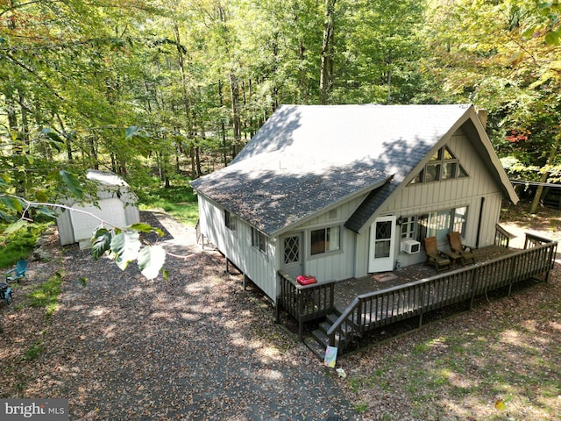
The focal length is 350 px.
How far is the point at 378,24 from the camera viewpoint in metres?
20.7

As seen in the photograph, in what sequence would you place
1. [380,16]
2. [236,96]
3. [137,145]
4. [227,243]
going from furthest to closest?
[236,96] → [380,16] → [227,243] → [137,145]

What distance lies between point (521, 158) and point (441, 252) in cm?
931

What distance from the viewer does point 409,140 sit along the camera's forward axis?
1032 centimetres

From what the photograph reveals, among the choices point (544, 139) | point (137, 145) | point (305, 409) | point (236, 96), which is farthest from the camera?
point (236, 96)

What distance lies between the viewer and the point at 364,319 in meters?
7.76

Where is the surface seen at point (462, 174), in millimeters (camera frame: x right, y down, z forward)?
(5694, -1139, 11047)

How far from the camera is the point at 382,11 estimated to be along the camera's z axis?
20.7 metres

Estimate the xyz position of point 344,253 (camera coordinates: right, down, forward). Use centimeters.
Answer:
(174, 117, 967)

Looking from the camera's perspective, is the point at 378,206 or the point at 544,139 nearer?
the point at 378,206

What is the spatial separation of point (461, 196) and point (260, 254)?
6.69m

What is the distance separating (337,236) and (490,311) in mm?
4479

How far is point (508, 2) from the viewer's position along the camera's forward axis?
976 centimetres

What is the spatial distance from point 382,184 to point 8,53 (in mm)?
8280

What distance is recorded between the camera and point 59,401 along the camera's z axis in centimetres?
666

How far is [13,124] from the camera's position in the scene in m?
14.7

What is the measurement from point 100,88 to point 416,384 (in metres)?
9.79

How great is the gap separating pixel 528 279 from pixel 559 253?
3.32 metres

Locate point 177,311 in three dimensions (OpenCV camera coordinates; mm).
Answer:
(-2880, 2831, 9867)

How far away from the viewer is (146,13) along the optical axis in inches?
444

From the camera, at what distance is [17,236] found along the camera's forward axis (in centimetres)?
1473

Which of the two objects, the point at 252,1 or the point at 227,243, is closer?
the point at 227,243
